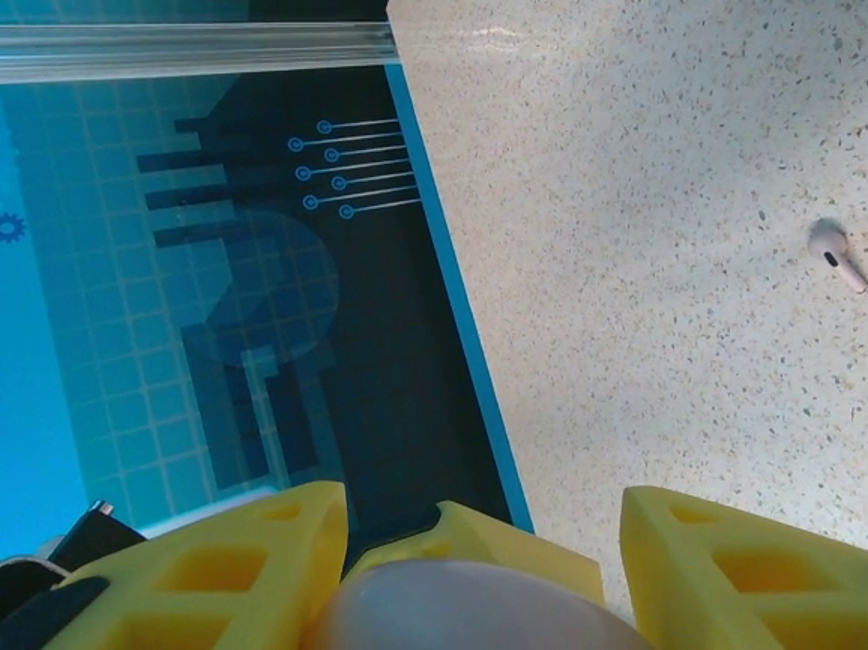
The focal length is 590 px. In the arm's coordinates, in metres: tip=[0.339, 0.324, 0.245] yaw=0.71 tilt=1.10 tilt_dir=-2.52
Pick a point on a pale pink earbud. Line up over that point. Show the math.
Pale pink earbud: pixel (829, 243)
Spot straight below the gripper: right of the image
Error right in the image ~ -0.093 m
Error up in the image ~ -0.011 m
Image right, in the arm's axes = (cos(yaw), sin(yaw)) = (cos(0.71), sin(0.71)) = (0.758, 0.652)
Image up, in the arm's axes = (-sin(yaw), cos(yaw)) = (-0.652, 0.758)
Move = error right * image right + error up * image up = -0.093 * (0.758, 0.652) + (-0.011) * (-0.652, 0.758) = (-0.063, -0.069) m
New position = tip + move = (0.339, 0.324) + (-0.063, -0.069) = (0.276, 0.255) m
Length of the move = sqrt((-0.063)**2 + (-0.069)**2) = 0.093 m
Lined up before moving (within 0.02 m)? 0.093 >= 0.02, so no
